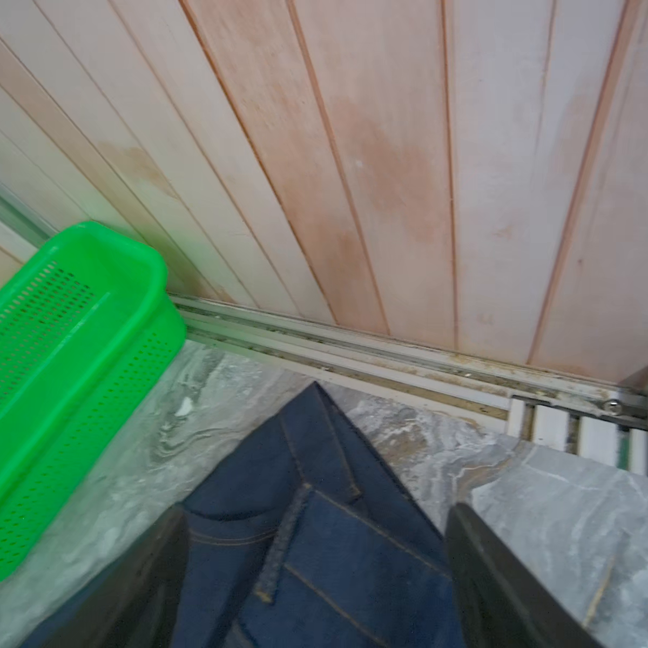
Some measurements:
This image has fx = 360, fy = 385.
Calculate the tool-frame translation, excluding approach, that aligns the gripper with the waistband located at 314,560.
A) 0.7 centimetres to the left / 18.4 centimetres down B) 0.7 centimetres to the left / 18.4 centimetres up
A

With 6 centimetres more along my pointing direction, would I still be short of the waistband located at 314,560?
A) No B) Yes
B

